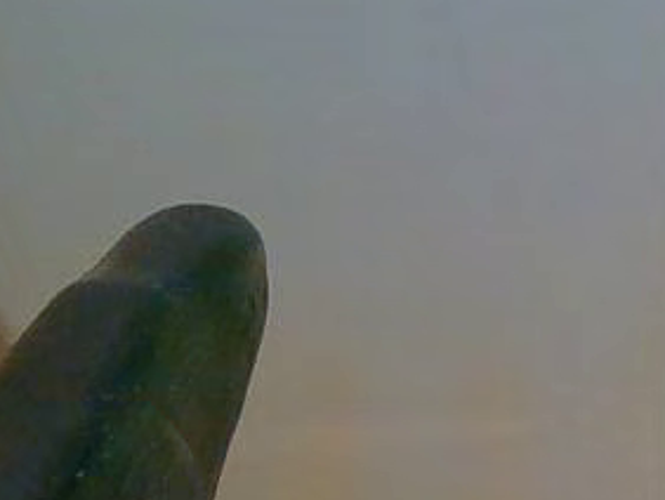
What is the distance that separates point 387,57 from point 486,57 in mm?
33

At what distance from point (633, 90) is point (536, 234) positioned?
65mm

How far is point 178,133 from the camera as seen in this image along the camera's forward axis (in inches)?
13.26

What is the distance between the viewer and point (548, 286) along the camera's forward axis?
36.1 cm

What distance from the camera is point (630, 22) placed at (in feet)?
0.984

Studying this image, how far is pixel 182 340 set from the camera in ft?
0.264

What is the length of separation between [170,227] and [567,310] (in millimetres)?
293

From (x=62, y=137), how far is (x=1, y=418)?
28.7 centimetres

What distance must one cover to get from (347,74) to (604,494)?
0.743 feet

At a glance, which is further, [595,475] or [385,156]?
[595,475]

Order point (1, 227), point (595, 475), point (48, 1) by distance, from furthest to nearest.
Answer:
point (595, 475) → point (1, 227) → point (48, 1)

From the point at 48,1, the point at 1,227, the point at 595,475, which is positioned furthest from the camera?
the point at 595,475

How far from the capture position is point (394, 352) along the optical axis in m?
0.384

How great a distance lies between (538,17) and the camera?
302 millimetres

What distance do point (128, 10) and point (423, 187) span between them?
4.46 inches

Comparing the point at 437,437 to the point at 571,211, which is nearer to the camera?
the point at 571,211

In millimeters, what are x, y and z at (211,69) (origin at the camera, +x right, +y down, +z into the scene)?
(-39, -59, 323)

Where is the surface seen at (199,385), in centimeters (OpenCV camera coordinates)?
(-1.1, 1.1, 8.4)

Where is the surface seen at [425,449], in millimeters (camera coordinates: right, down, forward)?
(40, 84, 413)

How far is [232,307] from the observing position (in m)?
0.093

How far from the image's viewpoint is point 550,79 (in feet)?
1.030

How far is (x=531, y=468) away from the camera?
41.6 centimetres
